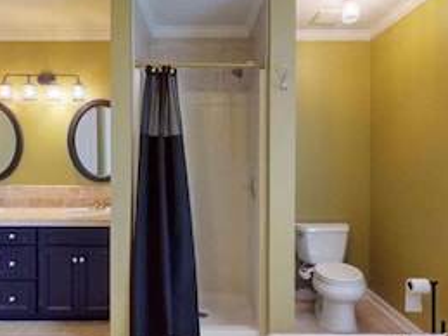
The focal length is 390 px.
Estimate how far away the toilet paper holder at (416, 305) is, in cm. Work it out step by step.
Endpoints: (429, 278), (430, 333)
Physical size ~ 30.3 cm
Size in the image = sqrt((430 - 429)**2 + (333 - 278)**2) = 55 px
Depth = focal length * physical size / size in the image = 390 * 30.3 / 55 = 214.9 cm
